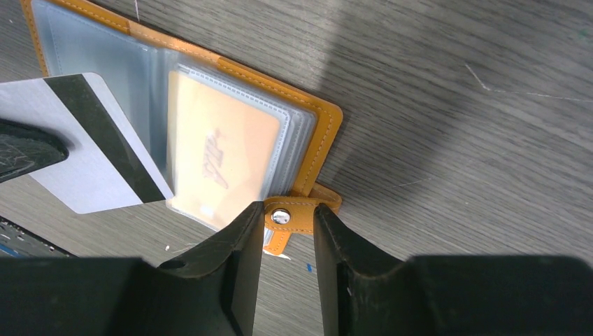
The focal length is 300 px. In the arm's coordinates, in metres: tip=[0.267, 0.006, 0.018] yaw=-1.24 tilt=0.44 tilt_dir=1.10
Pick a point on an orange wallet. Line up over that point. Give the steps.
Orange wallet: at (310, 194)
Spot straight below the gripper: (286, 208)
Gap right in the image ≈ 0.010 m
Gap up in the image ≈ 0.007 m
Image right, in the arm's axes = (cos(yaw), sin(yaw)) = (cos(-1.24), sin(-1.24)) = (0.325, -0.946)
Image up, in the arm's axes = (-sin(yaw), cos(yaw)) = (0.946, 0.325)
Move = gap right * image right + gap up * image up = 0.010 * (0.325, -0.946) + 0.007 * (0.946, 0.325) = (0.010, -0.007) m
Target = tip + move = (0.267, 0.006) + (0.010, -0.007) = (0.277, -0.001) m
Length of the move = sqrt(0.010^2 + (-0.007)^2) = 0.012 m
Already lined up (within 0.02 m)? 0.012 < 0.02, so yes
